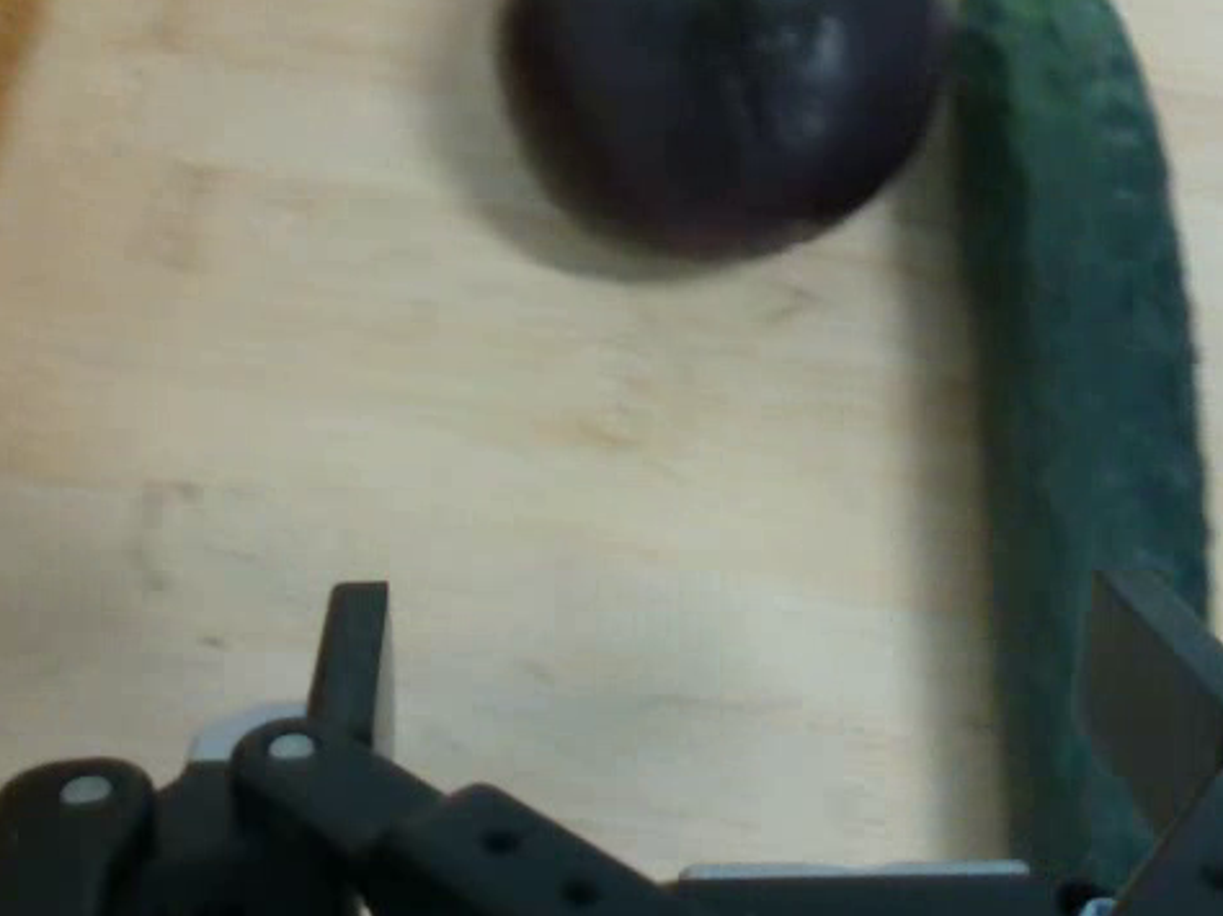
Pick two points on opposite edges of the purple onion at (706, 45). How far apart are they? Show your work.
Physical size ≈ 8.1 cm
Opposite edges: (501, 45), (945, 45)
Size in pixels = 945 - 501 = 444 px
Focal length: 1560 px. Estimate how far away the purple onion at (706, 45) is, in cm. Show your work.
Distance from the camera = focal length × physical size / size in pixels = 1560 × 8.1 / 444 = 28.5 cm
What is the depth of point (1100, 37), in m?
0.30
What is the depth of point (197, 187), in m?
0.33
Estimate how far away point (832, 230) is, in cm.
29.7
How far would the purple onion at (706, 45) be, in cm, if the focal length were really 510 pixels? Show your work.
Distance from the camera = focal length × physical size / size in pixels = 510 × 8.1 / 444 = 9.3 cm
